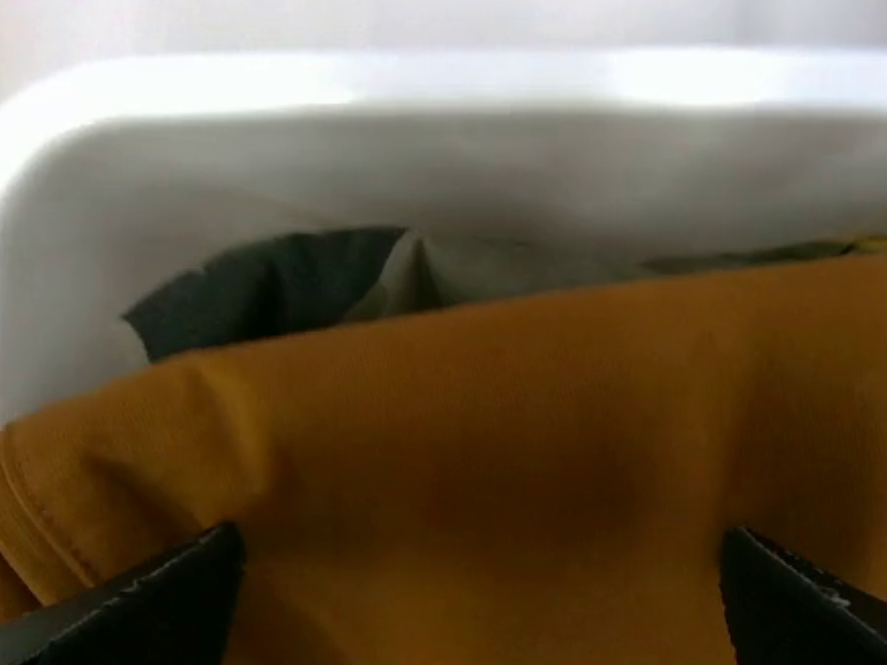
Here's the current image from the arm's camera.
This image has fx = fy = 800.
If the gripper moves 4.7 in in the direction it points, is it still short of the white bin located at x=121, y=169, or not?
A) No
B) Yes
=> A) No
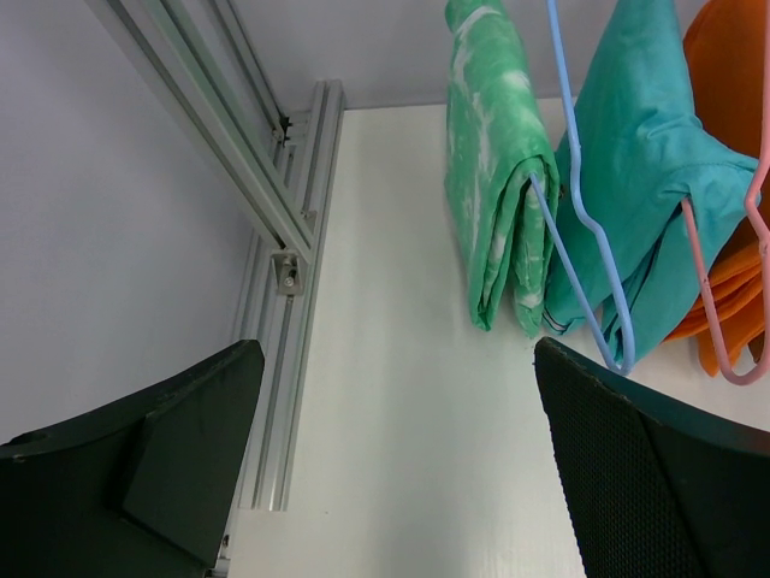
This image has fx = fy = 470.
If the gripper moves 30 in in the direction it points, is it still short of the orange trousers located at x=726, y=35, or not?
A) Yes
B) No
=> B) No
